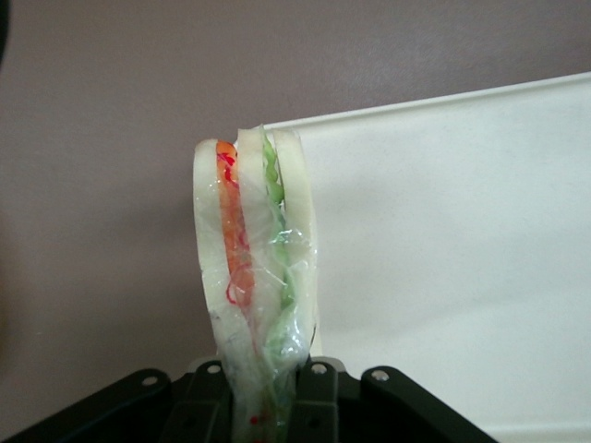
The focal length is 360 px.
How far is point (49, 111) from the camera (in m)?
0.262
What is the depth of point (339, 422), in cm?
9.1
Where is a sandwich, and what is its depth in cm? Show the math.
Location: (257, 269)
Endpoints: (204, 291), (317, 280)
Size in the image = sqrt((317 - 204)^2 + (291 - 280)^2) = 114 px
Actual size ≈ 3.8 cm
Distance = focal length * actual size / size in the image = 360 * 3.8 / 114 = 12.0 cm
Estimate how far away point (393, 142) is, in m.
0.243
